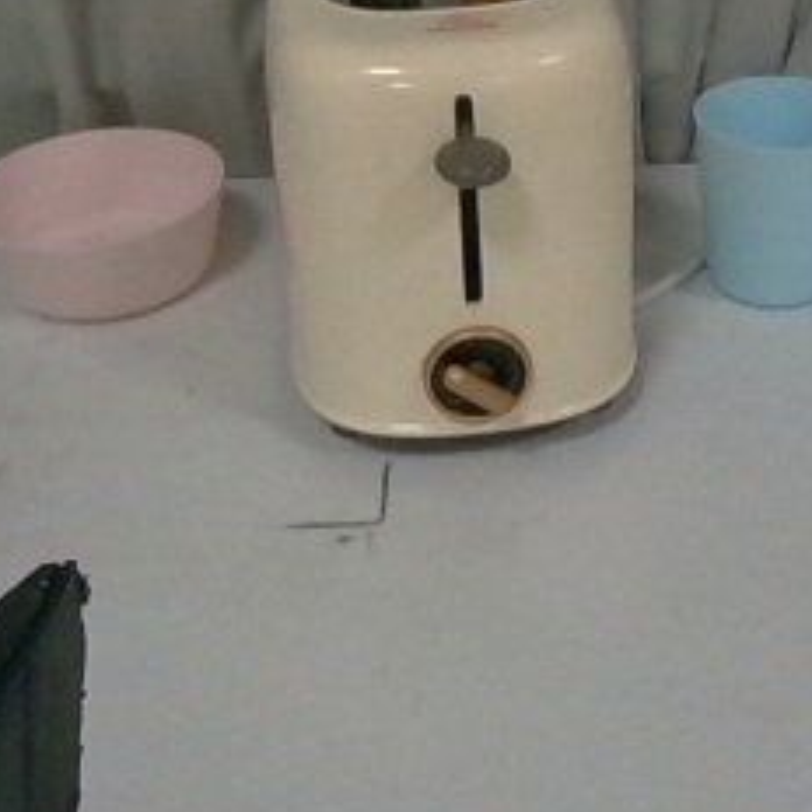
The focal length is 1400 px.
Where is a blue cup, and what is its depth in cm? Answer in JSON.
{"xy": [782, 180], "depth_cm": 57.6}
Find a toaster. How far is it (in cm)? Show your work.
Location: (456, 145)
Endpoints: (275, 163), (632, 158)
Span in pixels = √((632 − 275)² + (163 − 158)²) = 357 px
Physical span ≈ 12.6 cm
Depth = focal length × physical span ÷ span in pixels = 1400 × 12.6 ÷ 357 = 49.4 cm
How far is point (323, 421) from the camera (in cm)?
55.0
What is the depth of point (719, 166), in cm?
59.2
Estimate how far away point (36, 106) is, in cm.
70.2
